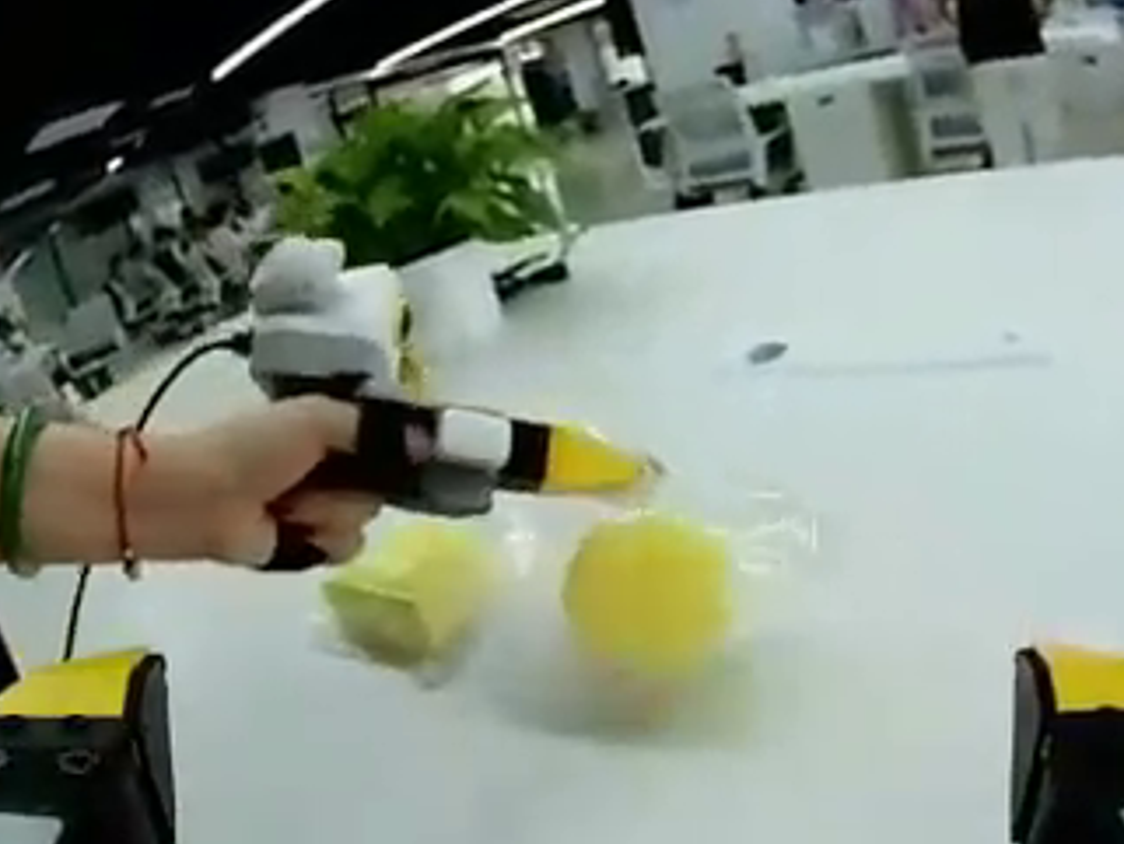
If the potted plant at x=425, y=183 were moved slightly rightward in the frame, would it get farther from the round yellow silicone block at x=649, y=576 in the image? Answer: no
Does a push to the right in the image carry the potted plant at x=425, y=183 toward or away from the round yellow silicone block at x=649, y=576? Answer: toward
